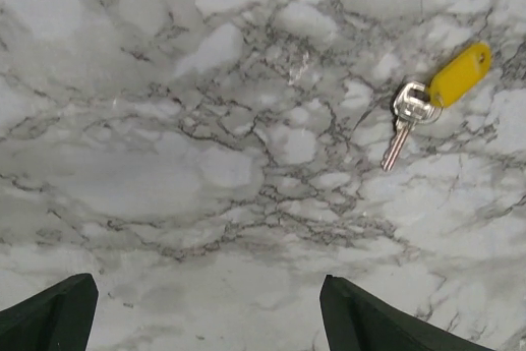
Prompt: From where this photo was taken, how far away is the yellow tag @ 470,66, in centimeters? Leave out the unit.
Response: 23.5

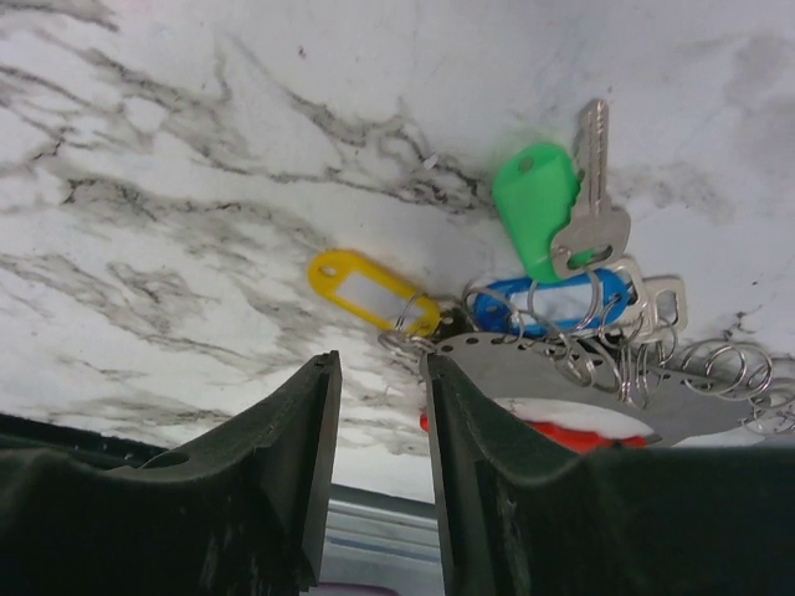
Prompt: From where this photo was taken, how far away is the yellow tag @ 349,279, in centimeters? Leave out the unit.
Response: 16.2

